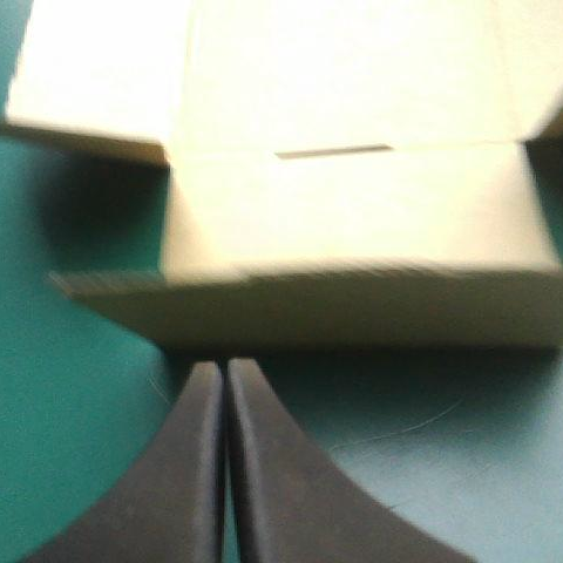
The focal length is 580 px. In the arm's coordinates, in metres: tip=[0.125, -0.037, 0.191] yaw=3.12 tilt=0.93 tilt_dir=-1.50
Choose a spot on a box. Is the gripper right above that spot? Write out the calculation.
Box: at (351, 147)
Where the gripper would land: (266, 505)
Error right in the picture ≈ 0.056 m
Error up in the picture ≈ 0.170 m
Picture right, in the arm's axes = (cos(yaw), sin(yaw)) = (cos(3.12), sin(3.12)) = (-1.000, 0.022)
Picture up, in the arm's axes = (-sin(yaw), cos(yaw)) = (-0.022, -1.000)
Move = error right * picture right + error up * picture up = 0.056 * (-1.000, 0.022) + 0.170 * (-0.022, -1.000) = (-0.060, -0.169) m
New position = tip + move = (0.125, -0.037) + (-0.060, -0.169) = (0.065, -0.206) m
Length of the move = sqrt((-0.060)^2 + (-0.169)^2) = 0.179 m
Lined up (within 0.02 m)? 0.179 >= 0.02, so no
